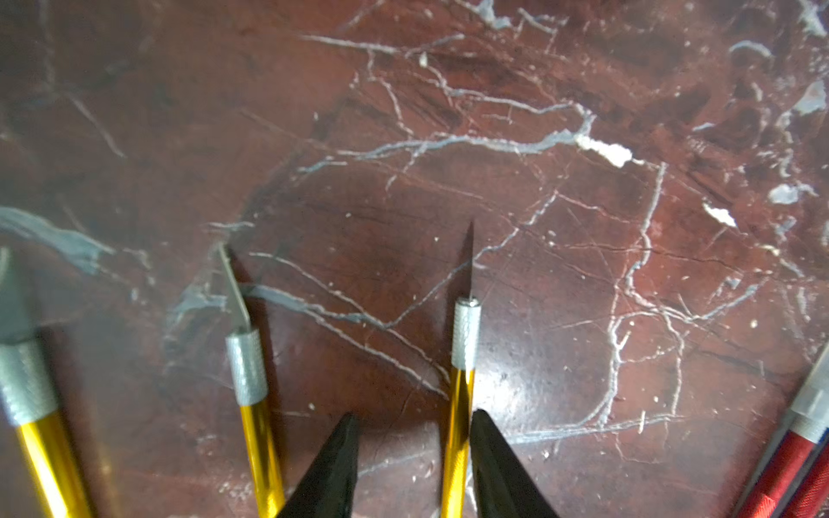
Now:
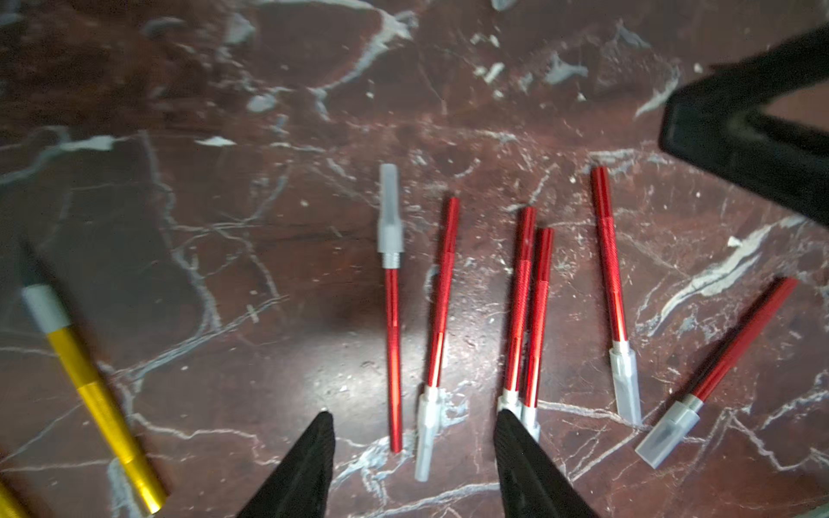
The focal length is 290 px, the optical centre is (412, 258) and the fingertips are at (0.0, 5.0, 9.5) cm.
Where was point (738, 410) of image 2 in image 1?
out of view
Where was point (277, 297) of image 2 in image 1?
[673, 414]
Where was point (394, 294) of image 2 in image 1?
[795, 467]
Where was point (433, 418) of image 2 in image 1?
out of view
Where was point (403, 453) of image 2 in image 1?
out of view
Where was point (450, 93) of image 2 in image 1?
out of view
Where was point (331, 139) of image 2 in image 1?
[815, 267]
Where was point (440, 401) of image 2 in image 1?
out of view
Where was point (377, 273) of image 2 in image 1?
[768, 428]
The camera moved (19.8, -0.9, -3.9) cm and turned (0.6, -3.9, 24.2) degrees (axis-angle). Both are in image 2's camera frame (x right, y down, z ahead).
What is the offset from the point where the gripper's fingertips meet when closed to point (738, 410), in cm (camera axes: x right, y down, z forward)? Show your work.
Match in image 1: out of view, so can't triangulate
Depth ≈ 19.3 cm
Right of the camera ≈ 21.8 cm
Down from the camera ≈ 9.5 cm
Offset = (right, down, depth) − fingertips = (21.8, 9.5, 19.3) − (0.0, 5.0, 9.5) = (21.8, 4.5, 9.8) cm
If I closed now, would that point be between the fingertips? no
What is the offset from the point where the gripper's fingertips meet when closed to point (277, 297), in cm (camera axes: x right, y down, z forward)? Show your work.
Match in image 1: (673, 414)
Lens distortion: small
With the camera's turn undone = (673, 414) rotated by (-0.6, 3.9, -24.2) degrees = (758, 295)
Disparity in x = 758 − 277 = 481 px
Pixels from centre = 758 − 412 = 346 px
Depth = (focal length × move right − pixels from centre × move ahead) / disparity = (290 × 19.8 − 346 × (-3.9)) / 481 = (5742 − (-1349.4)) / 481 = 7091.4 / 481 = 14.7 cm
Right of the camera = (x − centre x) × depth / focal length = (277 − 412) × 14.7 / 290 = -6.8 cm
Down from the camera = (y − centre y) × depth / focal length = (297 − 258) × 14.7 / 290 = 2.0 cm
Offset = (right, down, depth) − fingertips = (-6.8, 2.0, 14.7) − (0.0, 5.0, 9.5) = (-6.8, -3.0, 5.2) cm
If I closed now, would that point be between the fingertips? no
